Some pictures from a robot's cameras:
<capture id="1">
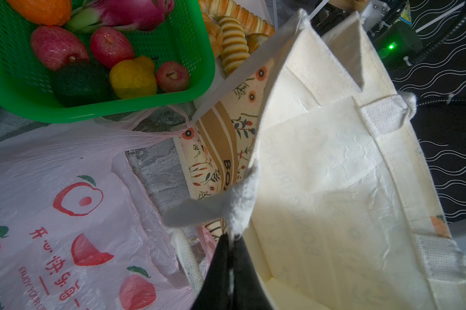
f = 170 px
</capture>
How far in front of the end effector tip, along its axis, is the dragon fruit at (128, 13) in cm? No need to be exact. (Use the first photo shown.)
27
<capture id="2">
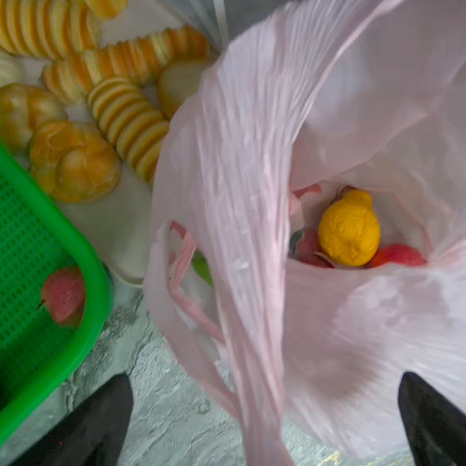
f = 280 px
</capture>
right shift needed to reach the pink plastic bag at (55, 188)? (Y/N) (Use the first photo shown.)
N
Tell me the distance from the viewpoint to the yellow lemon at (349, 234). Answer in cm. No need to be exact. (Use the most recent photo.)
29
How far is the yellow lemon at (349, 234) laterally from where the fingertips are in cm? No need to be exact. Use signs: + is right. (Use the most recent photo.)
9
